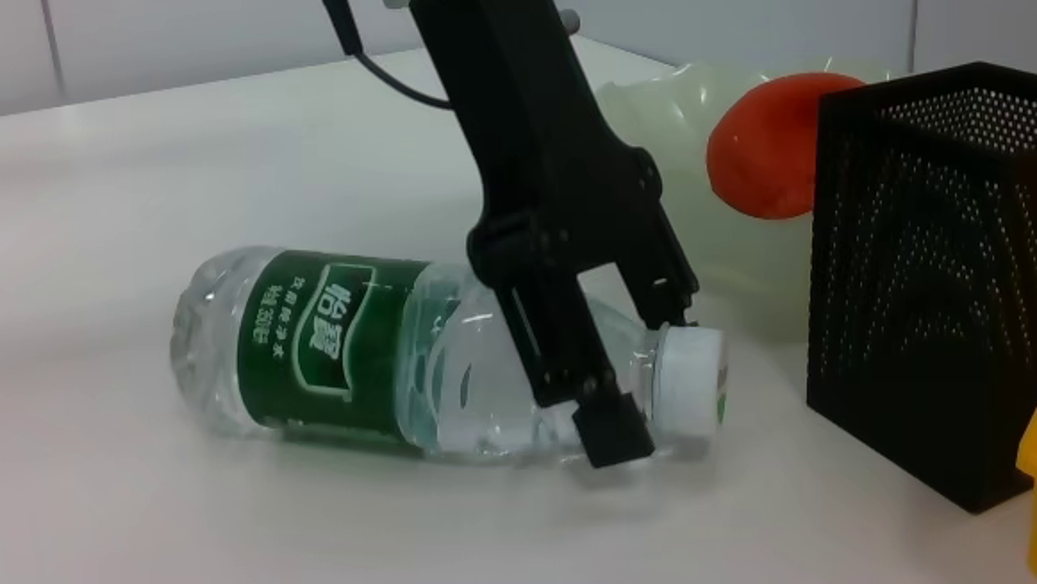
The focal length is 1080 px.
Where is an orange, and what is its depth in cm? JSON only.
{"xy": [773, 147], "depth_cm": 49.0}
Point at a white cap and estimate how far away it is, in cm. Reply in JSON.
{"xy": [691, 377], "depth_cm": 31.6}
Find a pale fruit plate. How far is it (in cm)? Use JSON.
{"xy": [664, 111], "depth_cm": 56.8}
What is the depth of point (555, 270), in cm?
28.7
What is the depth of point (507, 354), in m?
0.323
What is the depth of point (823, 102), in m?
0.333
